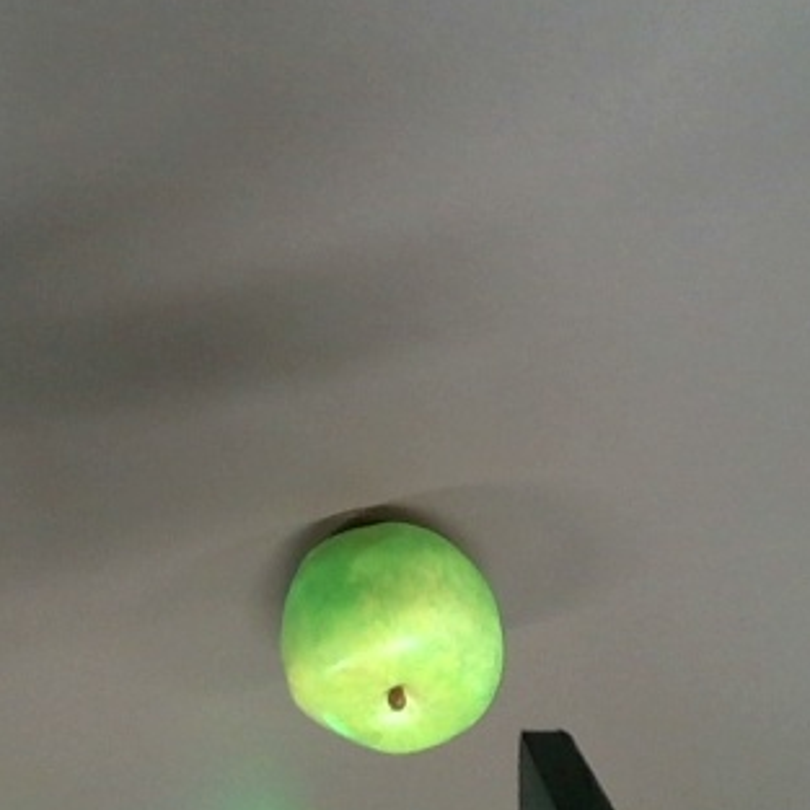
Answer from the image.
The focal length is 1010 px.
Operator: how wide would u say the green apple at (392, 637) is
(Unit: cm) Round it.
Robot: 8
